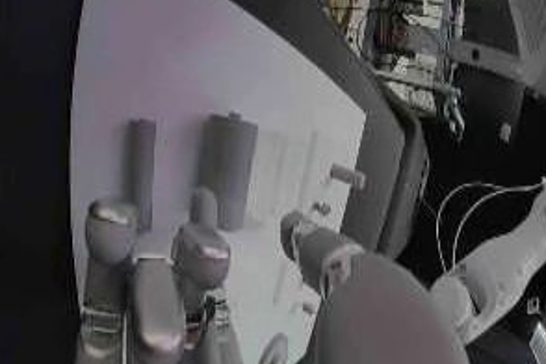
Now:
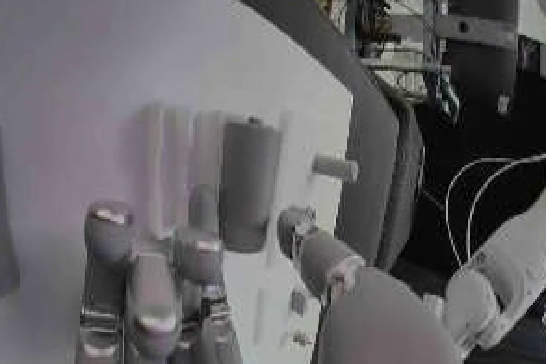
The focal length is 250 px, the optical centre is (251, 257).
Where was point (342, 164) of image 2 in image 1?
[351, 174]
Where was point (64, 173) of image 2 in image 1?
[179, 161]
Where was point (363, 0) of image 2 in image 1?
[382, 14]
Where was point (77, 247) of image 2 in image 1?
[178, 213]
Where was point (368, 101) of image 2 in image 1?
[379, 119]
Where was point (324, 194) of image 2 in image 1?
[335, 196]
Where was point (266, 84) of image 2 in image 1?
[305, 111]
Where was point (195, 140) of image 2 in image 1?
[258, 149]
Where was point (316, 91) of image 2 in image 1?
[338, 115]
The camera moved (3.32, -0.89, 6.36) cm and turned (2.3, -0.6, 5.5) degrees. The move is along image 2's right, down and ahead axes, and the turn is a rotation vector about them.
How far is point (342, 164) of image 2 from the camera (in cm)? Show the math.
Same point in image 1: (351, 174)
Lens distortion: too large to triangulate
Depth by eye ≈ 21.5 cm
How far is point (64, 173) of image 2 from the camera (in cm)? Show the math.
Same point in image 1: (179, 161)
Lens distortion: too large to triangulate
Depth by eye ≈ 8.8 cm
